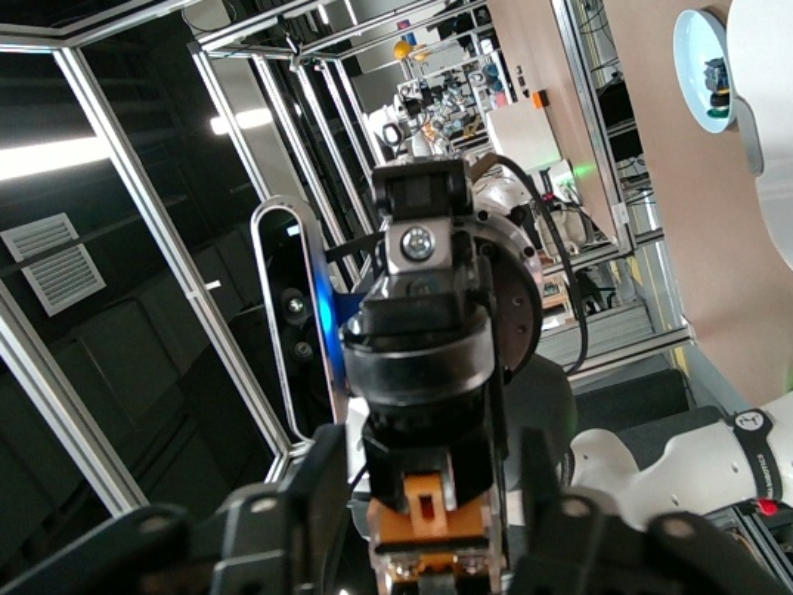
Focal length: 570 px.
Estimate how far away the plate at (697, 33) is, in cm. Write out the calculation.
True size ≈ 18.0 cm
Edges: (695, 11), (710, 132)
Apparent size = √((710 − 695)² + (132 − 11)²) = 122 px
Distance from the camera = focal length × true size / apparent size = 570 × 18.0 / 122 = 84.1 cm
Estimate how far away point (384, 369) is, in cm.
14.5
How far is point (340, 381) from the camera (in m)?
0.269
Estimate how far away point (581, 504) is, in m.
0.115
